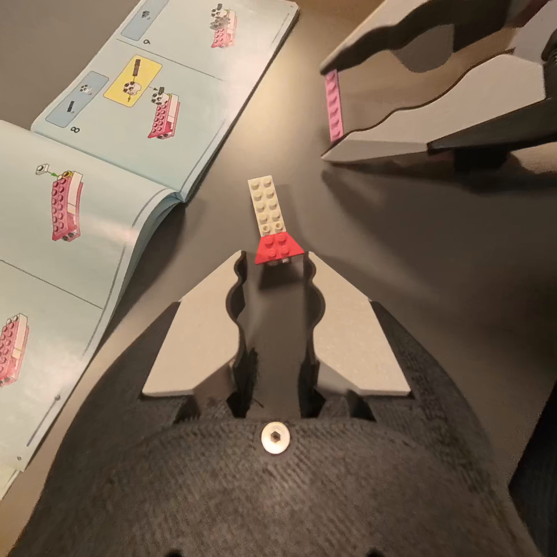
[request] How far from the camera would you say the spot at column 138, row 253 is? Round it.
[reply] 14 cm
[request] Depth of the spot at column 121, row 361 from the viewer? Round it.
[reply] 7 cm
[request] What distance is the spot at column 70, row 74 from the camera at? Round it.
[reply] 18 cm
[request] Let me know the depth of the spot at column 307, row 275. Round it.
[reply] 13 cm
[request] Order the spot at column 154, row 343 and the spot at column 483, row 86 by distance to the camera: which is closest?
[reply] the spot at column 154, row 343
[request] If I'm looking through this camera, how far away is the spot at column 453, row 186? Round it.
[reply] 17 cm
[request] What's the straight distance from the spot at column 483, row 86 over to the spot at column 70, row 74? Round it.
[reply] 27 cm
